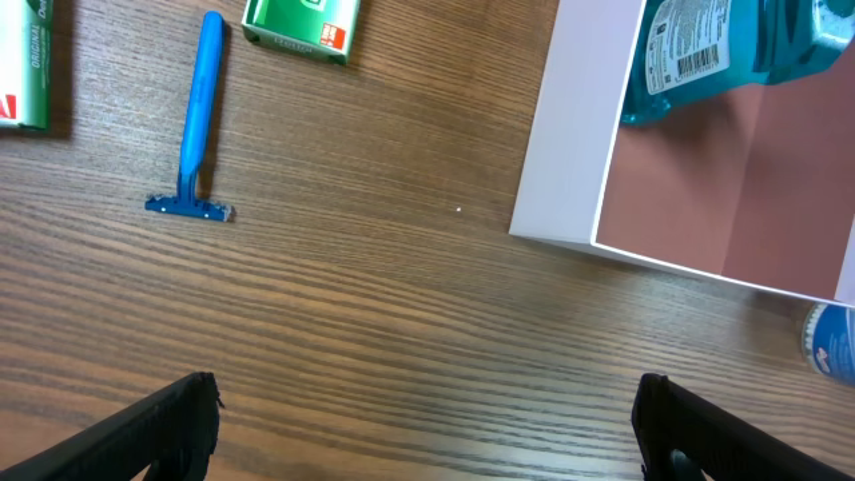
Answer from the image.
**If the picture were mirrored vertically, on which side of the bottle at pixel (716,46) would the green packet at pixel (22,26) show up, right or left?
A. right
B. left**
B

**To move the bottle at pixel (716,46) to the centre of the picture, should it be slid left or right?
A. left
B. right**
A

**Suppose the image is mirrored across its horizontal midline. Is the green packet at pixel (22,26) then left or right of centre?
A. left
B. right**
A

